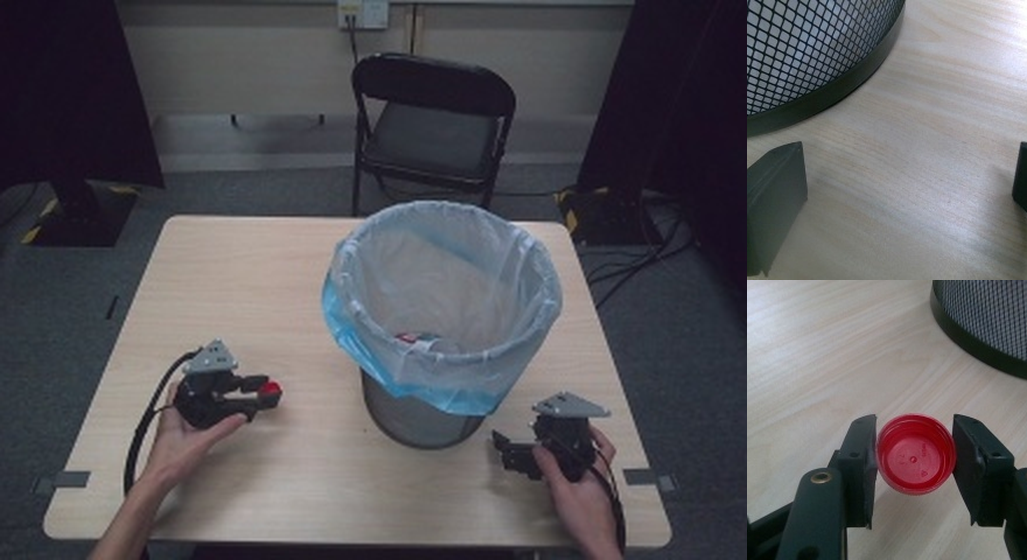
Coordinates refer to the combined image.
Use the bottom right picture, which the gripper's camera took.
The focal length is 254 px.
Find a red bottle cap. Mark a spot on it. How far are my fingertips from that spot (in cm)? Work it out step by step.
Where the fingertips would meet: at (912, 436), depth ~ 11.4 cm
Red bottle cap: at (915, 454), depth ~ 9.6 cm
Forward = object depth - fingertip depth = 9.6 - 11.4 = -1.8 cm
Right of the fingertips ~ 0.0 cm
Down from the fingertips ~ 0.6 cm
Total distance = sqrt(forward**2 + right**2 + down**2) = sqrt((-1.8)**2 + 0.0**2 + 0.6**2) = 1.9 cm
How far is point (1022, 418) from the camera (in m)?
0.18
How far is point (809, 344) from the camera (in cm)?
19.5
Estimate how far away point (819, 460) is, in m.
0.14
